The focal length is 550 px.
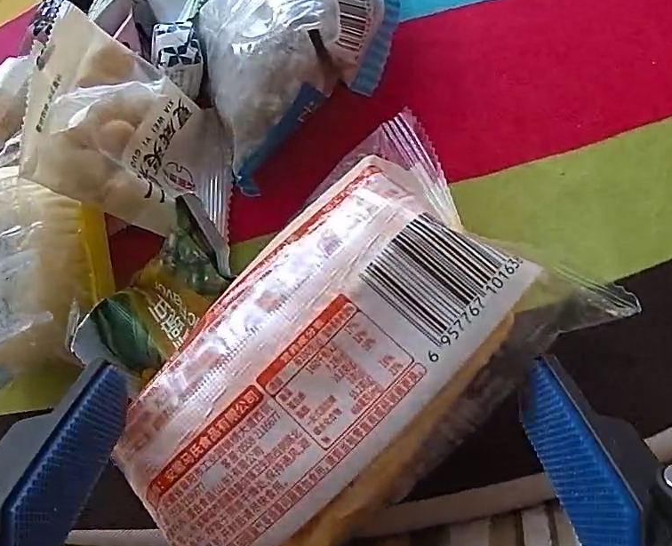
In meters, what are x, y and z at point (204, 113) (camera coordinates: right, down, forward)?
(-0.045, -0.054, 0.177)

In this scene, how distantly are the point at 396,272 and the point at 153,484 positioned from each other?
69 mm

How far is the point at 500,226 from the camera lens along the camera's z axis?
6.19 inches

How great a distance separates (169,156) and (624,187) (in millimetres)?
142

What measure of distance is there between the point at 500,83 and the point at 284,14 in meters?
0.075

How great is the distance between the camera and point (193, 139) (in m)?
0.172

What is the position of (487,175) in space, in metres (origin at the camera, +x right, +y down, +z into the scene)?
(0.047, -0.030, 0.162)

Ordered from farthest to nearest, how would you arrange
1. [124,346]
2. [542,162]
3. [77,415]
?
[542,162]
[124,346]
[77,415]

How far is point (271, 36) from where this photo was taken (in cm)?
14.8

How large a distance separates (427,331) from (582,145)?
9.2cm

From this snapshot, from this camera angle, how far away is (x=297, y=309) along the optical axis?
0.373 feet

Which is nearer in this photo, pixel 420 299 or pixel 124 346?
pixel 420 299

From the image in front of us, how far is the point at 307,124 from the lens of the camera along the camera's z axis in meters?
0.181

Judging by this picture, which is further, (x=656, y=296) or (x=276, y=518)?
(x=656, y=296)

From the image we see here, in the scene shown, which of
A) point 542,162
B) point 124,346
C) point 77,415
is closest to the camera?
point 77,415

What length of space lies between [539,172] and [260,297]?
0.096 metres

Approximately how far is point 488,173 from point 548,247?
0.030m

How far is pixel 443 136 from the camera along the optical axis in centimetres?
16.9

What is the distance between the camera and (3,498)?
2.67 inches

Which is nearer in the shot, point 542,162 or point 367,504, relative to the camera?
point 367,504

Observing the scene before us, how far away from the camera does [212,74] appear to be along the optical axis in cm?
17.0

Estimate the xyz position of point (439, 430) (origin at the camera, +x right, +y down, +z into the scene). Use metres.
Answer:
(0.022, 0.034, 0.112)

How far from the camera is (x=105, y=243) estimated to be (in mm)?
159
